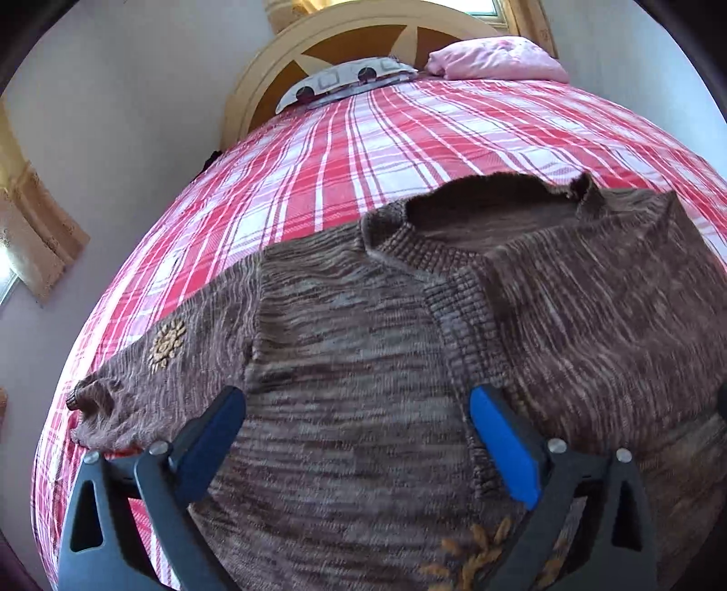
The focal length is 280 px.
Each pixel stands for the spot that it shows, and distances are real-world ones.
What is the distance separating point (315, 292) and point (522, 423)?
0.13m

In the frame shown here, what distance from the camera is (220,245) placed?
29.4 cm

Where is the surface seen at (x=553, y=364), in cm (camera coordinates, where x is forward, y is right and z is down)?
(9.8, 8.7, 2.4)

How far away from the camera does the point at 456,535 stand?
74 mm

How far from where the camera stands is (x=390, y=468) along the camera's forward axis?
0.10 metres

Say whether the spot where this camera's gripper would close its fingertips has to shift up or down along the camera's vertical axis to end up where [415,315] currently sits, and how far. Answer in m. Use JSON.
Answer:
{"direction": "up", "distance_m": 0.032}

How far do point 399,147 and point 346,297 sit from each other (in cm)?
26.8

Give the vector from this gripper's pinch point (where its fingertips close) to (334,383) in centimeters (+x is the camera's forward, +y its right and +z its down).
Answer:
(0.3, -1.0, 0.1)

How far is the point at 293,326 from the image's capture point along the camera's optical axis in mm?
162

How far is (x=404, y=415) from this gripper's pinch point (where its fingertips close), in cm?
2.9

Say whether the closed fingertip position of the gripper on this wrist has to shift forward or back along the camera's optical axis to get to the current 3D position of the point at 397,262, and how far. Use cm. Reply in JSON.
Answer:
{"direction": "forward", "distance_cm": 3.4}

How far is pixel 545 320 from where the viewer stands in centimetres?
11.3

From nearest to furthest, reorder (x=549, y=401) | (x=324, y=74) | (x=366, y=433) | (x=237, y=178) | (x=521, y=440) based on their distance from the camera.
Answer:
(x=521, y=440)
(x=549, y=401)
(x=366, y=433)
(x=237, y=178)
(x=324, y=74)

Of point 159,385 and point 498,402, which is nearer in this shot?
point 498,402

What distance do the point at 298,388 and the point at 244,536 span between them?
8.5 cm

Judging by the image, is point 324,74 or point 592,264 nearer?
point 592,264

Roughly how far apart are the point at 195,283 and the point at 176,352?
94 millimetres

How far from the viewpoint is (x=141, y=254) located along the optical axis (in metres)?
0.46

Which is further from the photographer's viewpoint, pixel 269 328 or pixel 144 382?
pixel 144 382

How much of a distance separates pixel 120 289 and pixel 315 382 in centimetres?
49.0

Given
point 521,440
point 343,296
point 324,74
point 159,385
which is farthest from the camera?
point 324,74

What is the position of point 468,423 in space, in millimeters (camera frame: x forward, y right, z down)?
(102, 47, 47)

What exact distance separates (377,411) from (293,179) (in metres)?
0.33

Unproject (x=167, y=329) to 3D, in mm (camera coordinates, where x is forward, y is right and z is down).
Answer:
(223, -180, 18)

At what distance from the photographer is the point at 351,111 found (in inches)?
24.98

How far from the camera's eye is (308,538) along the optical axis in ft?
0.29

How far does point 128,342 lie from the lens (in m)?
0.25
